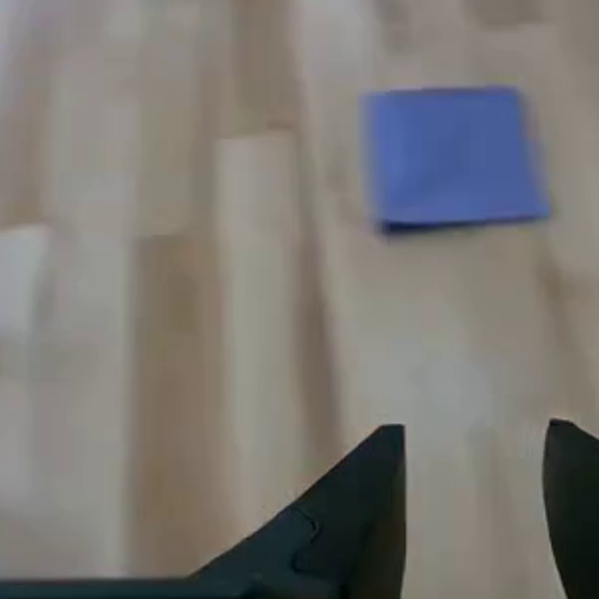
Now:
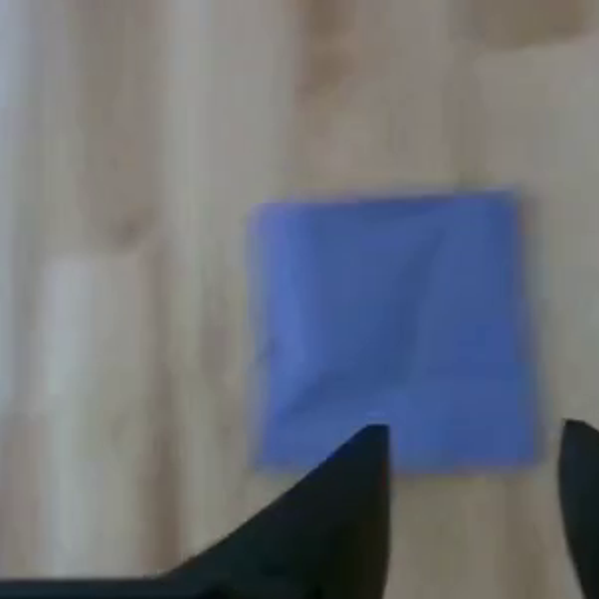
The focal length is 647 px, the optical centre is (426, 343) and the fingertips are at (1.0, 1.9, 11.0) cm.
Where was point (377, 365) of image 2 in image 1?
[442, 174]
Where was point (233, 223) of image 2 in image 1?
[346, 114]
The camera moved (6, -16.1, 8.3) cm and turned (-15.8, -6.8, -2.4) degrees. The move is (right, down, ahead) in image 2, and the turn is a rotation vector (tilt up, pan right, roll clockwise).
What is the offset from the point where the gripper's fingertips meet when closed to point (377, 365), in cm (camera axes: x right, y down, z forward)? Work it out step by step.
In image 1: (442, 174)
Lens distortion: small
Without the rotation = (442, 174) rotated by (15.8, 6.8, 2.4) degrees = (539, -38)
Shift in y = -38 - 365 = -403 px
Pixels from centre = -38 - 343 = -381 px
Depth = (focal length * move down - pixels from centre * move ahead) / shift = (647 * (-16.1) - (-381) * 8.3) / (-403) = (-10416.7 - (-3162.3)) / (-403) = -7254.4 / (-403) = 18.0 cm
Right of the camera = (x - centre x) * depth / focal length = (377 - 426) * 18.0 / 647 = -1.4 cm
Down from the camera = (y - centre y) * depth / focal length = (365 - 343) * 18.0 / 647 = 0.6 cm
Offset = (right, down, depth) - fingertips = (-1.4, 0.6, 18.0) - (1.0, 1.9, 11.0) = (-2.4, -1.3, 7.0) cm
Would closing now pinch that exact spot? no
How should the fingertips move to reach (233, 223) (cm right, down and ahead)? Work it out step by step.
In image 1: (346, 114)
Lens distortion: small
Without the rotation = (346, 114) rotated by (15.8, 6.8, 2.4) degrees = (433, -114)
Shift in y = -114 - 223 = -337 px
Pixels from centre = -114 - 343 = -457 px
Depth = (focal length * move down - pixels from centre * move ahead) / shift = (647 * (-16.1) - (-457) * 8.3) / (-337) = (-10416.7 - (-3793.1)) / (-337) = -6623.6 / (-337) = 19.7 cm
Right of the camera = (x - centre x) * depth / focal length = (233 - 426) * 19.7 / 647 = -5.9 cm
Down from the camera = (y - centre y) * depth / focal length = (223 - 343) * 19.7 / 647 = -3.7 cm
Offset = (right, down, depth) - fingertips = (-5.9, -3.7, 19.7) - (1.0, 1.9, 11.0) = (-6.9, -5.6, 8.7) cm
Would closing now pinch that exact spot? no
